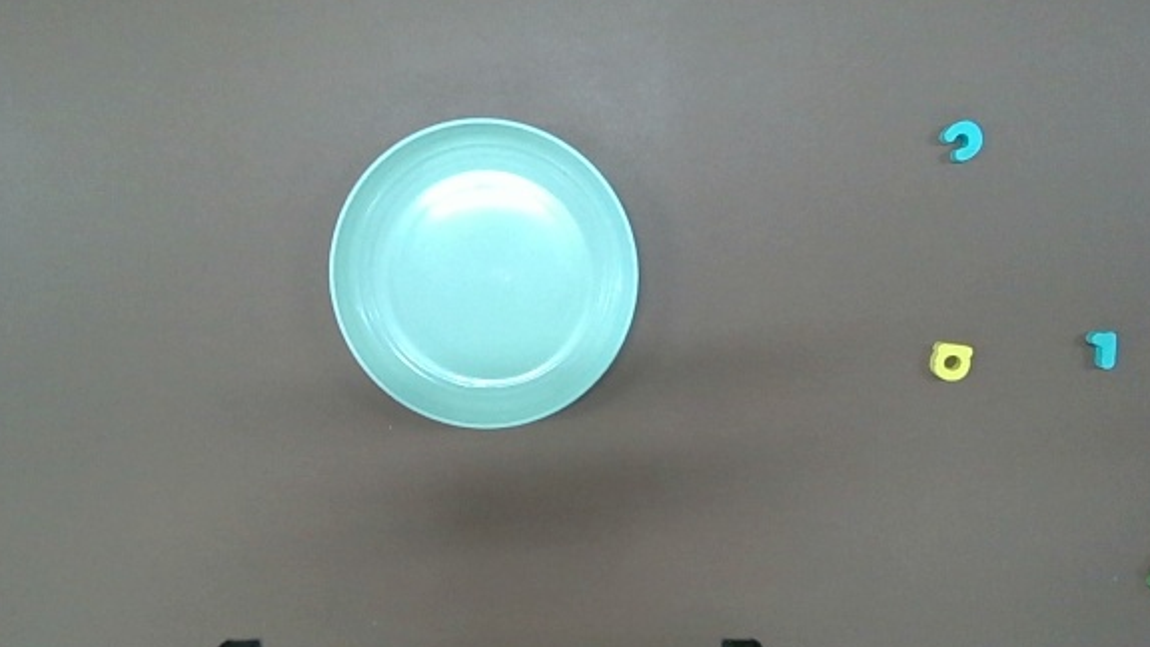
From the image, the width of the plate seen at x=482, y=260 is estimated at 19.5 centimeters.
